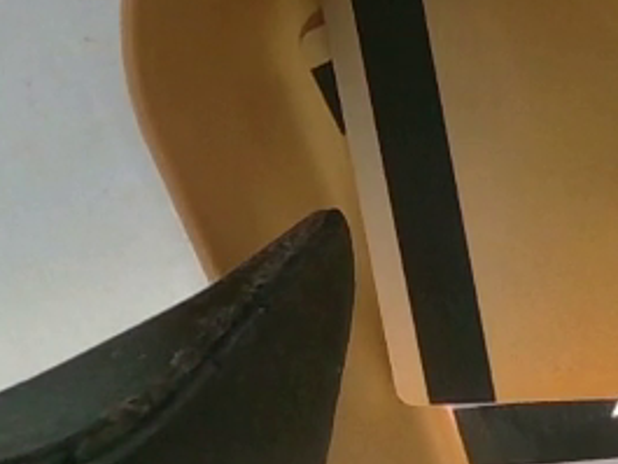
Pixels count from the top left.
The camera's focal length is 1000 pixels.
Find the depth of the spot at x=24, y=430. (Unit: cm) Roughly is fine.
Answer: Around 8 cm.
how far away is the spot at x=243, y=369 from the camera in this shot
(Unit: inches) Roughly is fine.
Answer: Approximately 4 in.
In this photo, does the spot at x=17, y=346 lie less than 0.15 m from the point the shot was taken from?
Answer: no
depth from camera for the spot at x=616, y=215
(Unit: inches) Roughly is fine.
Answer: That's 6 in.
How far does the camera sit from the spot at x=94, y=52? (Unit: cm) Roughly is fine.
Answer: That's 21 cm.
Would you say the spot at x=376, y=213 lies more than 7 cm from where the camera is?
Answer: yes
